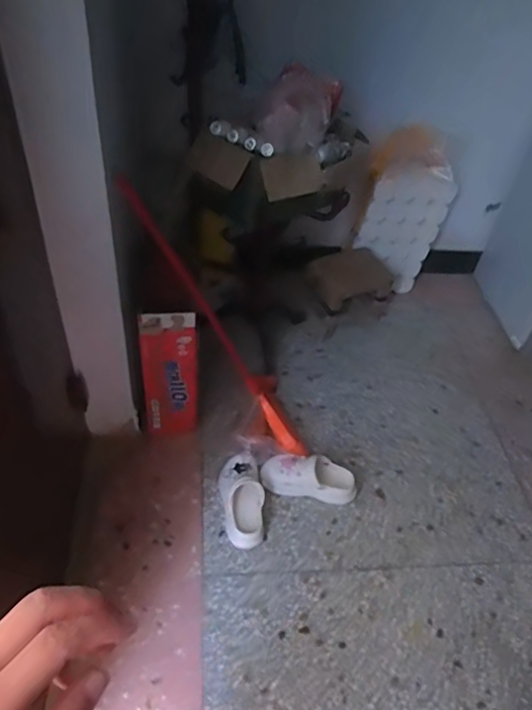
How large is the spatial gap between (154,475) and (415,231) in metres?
1.25

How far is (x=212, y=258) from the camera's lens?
175.3cm

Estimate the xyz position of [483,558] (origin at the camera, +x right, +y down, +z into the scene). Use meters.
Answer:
(0.587, 0.549, 1.495)

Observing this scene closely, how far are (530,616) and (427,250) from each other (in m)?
1.27

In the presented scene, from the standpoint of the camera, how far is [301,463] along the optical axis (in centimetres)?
154.2

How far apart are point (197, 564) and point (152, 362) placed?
53.3cm

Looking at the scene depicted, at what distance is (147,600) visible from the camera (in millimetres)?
1360

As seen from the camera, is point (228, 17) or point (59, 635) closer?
point (59, 635)

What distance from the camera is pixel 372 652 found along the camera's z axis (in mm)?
1307

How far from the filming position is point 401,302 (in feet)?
7.24

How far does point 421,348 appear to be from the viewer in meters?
2.03

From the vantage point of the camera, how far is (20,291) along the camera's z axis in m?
1.36

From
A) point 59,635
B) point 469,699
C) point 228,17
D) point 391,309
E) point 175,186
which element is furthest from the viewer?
point 391,309

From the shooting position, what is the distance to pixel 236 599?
1364 mm

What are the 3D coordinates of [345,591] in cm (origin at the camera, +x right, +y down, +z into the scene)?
(20.1, 59.9, 140.0)

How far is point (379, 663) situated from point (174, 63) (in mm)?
1552

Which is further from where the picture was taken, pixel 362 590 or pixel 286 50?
pixel 286 50

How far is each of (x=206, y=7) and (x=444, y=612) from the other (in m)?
1.62

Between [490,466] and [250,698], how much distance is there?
0.96 m

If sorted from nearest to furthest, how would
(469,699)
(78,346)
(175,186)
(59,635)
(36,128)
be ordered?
1. (59,635)
2. (36,128)
3. (469,699)
4. (175,186)
5. (78,346)

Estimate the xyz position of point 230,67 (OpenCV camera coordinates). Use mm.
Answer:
(-97, -791, 1524)

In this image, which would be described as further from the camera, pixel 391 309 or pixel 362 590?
pixel 391 309

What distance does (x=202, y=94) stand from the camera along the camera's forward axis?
153.4cm
